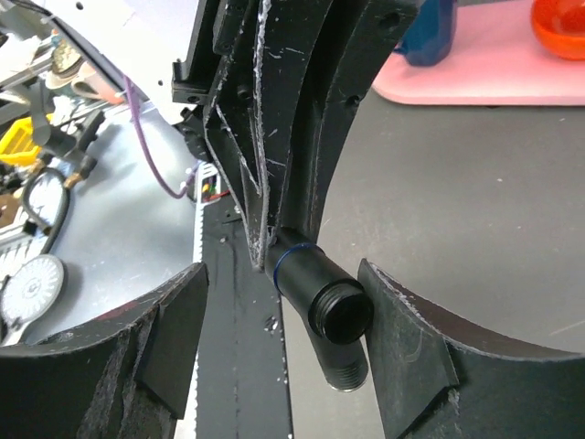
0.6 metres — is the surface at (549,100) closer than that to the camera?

Yes

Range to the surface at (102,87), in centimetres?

About 81.0 centimetres.

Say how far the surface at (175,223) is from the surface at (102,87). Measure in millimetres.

My estimate is 454 millimetres.

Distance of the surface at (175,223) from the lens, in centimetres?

Roughly 58.4 centimetres from the viewpoint.

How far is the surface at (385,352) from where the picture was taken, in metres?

Depth: 0.110 metres.

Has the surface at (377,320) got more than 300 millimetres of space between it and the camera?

No

